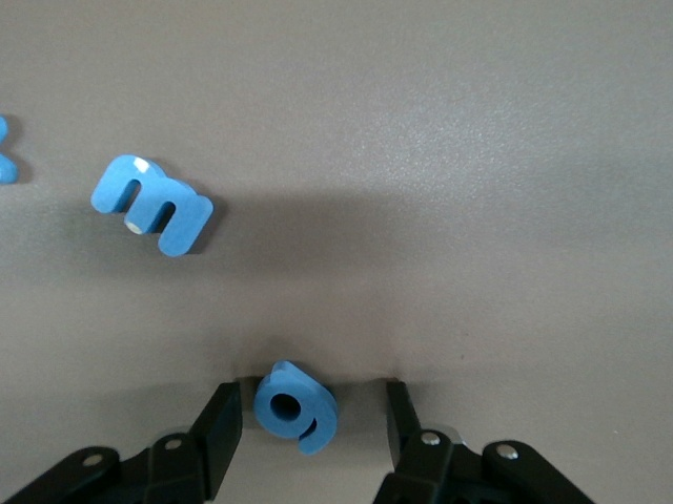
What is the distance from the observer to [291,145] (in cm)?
14.2

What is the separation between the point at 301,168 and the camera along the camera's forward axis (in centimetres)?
14.3

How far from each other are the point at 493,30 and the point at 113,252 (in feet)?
0.509

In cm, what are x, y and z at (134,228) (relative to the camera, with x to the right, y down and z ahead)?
(-7.1, -0.9, 14.1)

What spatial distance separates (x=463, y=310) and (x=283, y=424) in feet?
0.256

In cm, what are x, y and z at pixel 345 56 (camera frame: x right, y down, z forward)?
(0.2, -6.7, 13.8)

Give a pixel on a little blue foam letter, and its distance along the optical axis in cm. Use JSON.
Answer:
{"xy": [294, 404], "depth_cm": 15.4}

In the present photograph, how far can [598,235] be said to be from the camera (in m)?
0.145

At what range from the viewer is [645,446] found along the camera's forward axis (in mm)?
155

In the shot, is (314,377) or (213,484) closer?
(213,484)

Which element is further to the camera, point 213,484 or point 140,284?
point 140,284

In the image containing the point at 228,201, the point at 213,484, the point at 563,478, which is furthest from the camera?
the point at 228,201

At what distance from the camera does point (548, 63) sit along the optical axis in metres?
0.137

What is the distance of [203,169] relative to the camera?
144mm

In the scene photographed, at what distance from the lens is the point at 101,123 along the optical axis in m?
0.142

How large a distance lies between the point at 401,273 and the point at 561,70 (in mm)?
88

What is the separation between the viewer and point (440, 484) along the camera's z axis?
0.089 metres

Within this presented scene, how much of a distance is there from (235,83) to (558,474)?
5.86 inches
